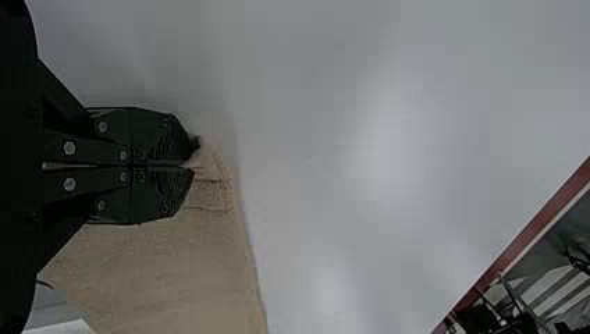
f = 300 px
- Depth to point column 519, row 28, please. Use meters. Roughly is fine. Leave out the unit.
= 0.22
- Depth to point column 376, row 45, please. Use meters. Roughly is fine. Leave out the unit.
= 0.20
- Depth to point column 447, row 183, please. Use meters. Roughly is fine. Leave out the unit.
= 0.32
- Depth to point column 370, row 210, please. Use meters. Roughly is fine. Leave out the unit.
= 0.32
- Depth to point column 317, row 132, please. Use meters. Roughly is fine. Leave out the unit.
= 0.23
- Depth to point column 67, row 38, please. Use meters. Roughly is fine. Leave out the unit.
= 0.15
